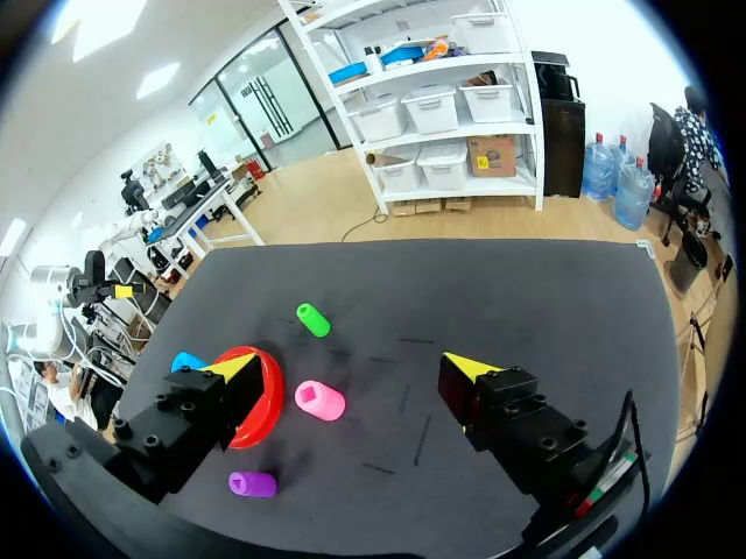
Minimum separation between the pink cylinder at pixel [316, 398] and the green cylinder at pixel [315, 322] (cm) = 9.0 cm
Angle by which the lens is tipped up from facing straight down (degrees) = 45 degrees
